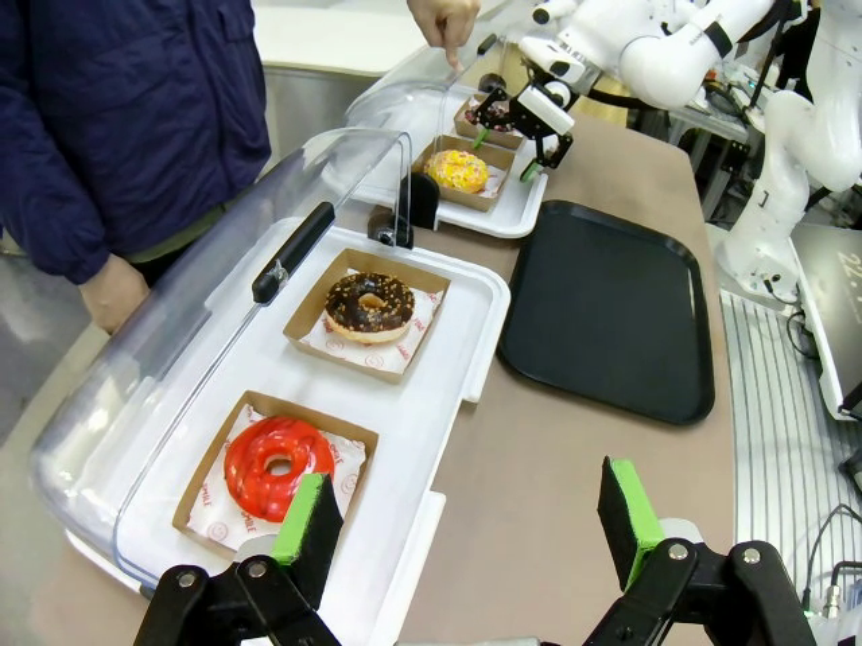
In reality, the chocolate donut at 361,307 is 92 mm wide.
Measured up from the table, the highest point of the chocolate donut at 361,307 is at 35 mm.
